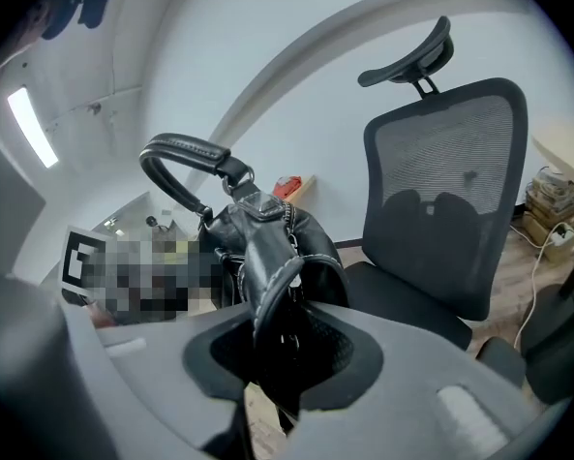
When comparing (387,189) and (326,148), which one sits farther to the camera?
(326,148)

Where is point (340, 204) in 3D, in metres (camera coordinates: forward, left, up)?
(1.036, -0.392, 0.186)

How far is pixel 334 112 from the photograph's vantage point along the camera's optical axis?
2.259 feet

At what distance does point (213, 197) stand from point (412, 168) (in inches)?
75.50

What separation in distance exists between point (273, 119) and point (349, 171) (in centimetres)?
62.7

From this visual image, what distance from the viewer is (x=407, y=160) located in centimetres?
34.3

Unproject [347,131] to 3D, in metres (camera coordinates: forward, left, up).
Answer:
(0.723, -0.347, 0.574)

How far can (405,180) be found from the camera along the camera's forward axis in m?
0.356

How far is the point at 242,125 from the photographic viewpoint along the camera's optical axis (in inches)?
38.68

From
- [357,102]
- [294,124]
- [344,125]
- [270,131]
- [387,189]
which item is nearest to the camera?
[387,189]

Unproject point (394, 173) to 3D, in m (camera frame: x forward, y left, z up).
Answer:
(0.394, -0.346, 0.182)

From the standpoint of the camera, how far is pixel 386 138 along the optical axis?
0.403 meters

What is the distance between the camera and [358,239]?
1.139m

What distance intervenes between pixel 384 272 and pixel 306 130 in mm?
899

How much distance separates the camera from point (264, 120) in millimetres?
894

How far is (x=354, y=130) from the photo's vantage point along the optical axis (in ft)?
2.293

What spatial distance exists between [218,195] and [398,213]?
69.14 inches

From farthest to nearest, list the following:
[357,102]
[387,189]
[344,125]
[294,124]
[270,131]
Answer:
[270,131], [294,124], [344,125], [357,102], [387,189]

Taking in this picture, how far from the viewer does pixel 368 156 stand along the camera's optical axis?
18.81 inches

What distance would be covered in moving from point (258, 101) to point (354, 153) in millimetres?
744

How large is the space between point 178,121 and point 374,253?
1.932 m

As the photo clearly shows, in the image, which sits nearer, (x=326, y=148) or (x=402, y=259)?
(x=402, y=259)

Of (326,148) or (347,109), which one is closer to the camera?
(347,109)
